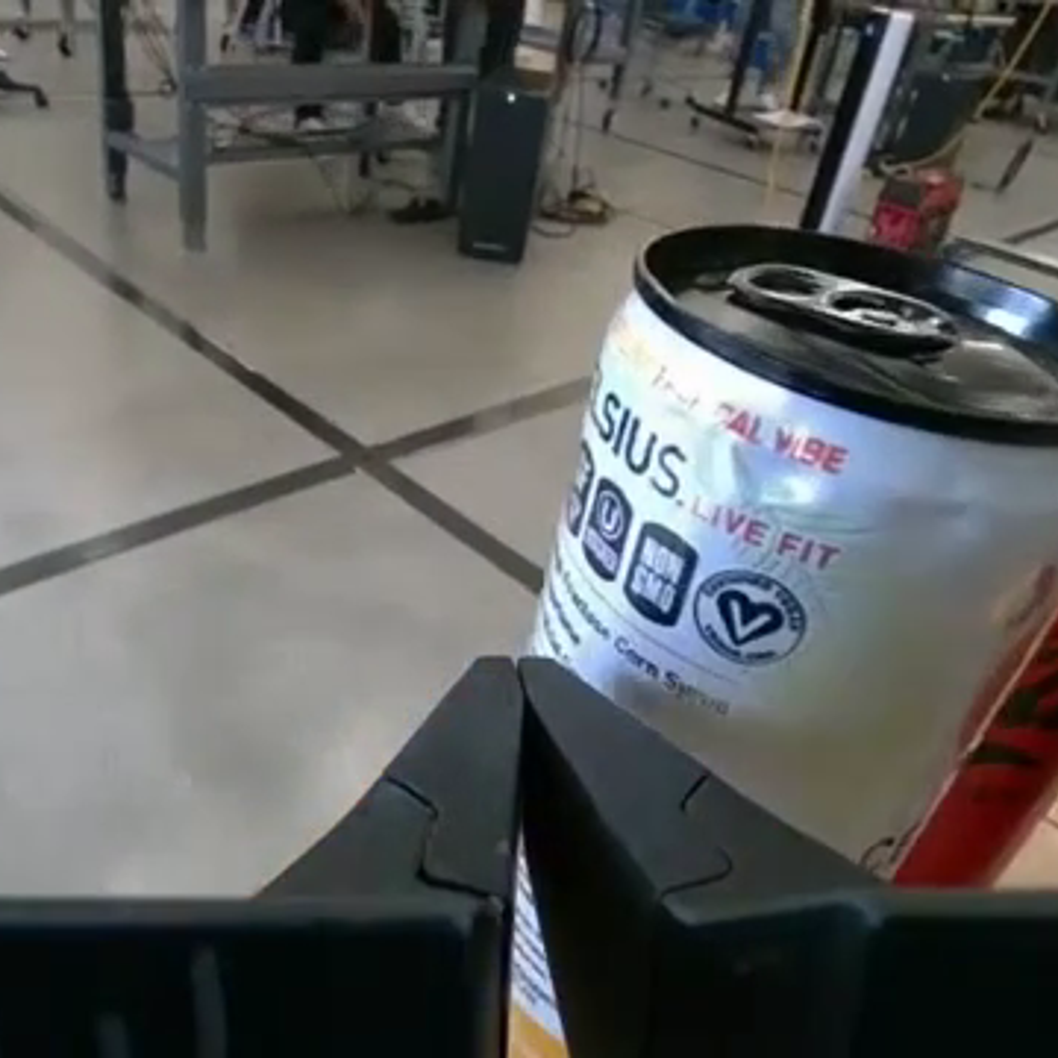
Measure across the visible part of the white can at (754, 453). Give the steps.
Real size ≈ 5.4 cm
Edges: (602, 355), (1036, 635)
Apparent size = √((1036 − 602)² + (635 − 355)²) = 516 px
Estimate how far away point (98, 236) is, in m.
3.197
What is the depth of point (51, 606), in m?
1.638
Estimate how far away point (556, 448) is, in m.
2.355
